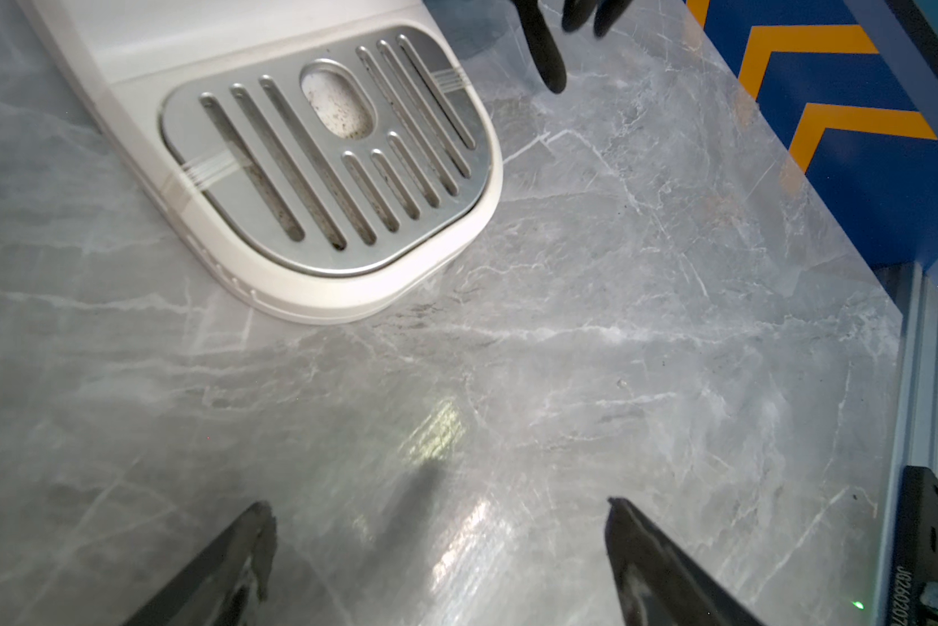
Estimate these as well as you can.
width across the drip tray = 9.9cm
